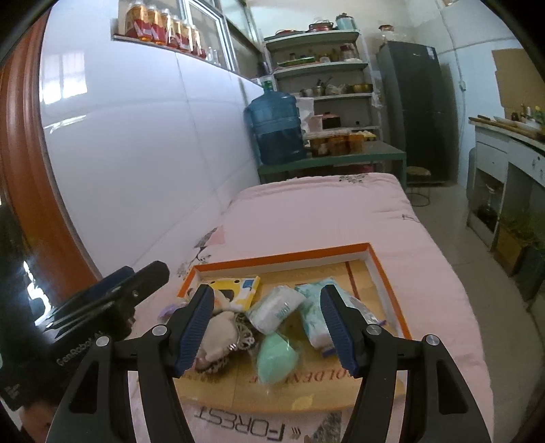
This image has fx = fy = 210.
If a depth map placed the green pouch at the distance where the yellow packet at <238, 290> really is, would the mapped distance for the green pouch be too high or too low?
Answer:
too high
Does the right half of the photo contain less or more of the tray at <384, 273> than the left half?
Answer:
more
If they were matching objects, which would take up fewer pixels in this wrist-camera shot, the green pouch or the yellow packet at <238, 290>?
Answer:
the yellow packet
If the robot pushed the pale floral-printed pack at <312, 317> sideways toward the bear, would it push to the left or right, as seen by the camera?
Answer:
left
